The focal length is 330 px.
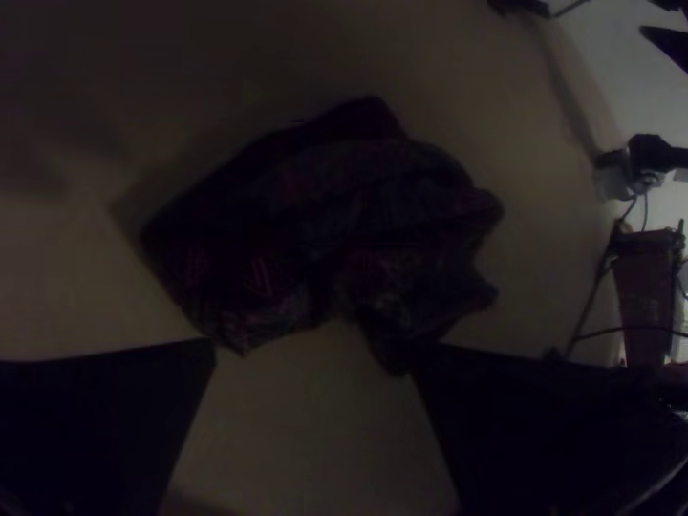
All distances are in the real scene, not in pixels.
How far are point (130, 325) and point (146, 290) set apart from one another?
0.087 feet

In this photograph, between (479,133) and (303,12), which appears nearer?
(303,12)

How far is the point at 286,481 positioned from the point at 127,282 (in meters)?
0.193

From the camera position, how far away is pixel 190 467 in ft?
0.619

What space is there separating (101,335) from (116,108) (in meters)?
0.163

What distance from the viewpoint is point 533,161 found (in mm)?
343

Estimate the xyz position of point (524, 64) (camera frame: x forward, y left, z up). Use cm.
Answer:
(36.3, -26.6, 27.6)

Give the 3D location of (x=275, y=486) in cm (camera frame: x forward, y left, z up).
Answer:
(21.2, 5.0, -18.2)

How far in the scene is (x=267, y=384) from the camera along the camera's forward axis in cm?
21.5

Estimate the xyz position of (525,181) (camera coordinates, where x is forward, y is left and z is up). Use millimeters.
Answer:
(331, -209, 88)

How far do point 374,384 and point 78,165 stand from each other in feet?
0.910

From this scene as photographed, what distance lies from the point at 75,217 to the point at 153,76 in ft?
0.389

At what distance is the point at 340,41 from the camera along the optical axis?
0.250m

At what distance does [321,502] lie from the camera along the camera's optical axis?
0.226 meters

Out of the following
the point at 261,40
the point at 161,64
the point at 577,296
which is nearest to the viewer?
the point at 161,64

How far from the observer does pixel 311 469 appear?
22.5 cm

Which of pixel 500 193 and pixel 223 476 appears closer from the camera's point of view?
pixel 223 476

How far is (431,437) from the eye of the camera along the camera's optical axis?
0.270m

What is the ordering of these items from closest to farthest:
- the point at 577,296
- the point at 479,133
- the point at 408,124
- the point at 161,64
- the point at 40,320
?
1. the point at 40,320
2. the point at 161,64
3. the point at 408,124
4. the point at 479,133
5. the point at 577,296

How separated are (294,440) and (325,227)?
0.161 m

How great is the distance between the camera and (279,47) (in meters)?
0.228

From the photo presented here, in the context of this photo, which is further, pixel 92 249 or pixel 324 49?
pixel 324 49

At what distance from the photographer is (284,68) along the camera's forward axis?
0.750 ft
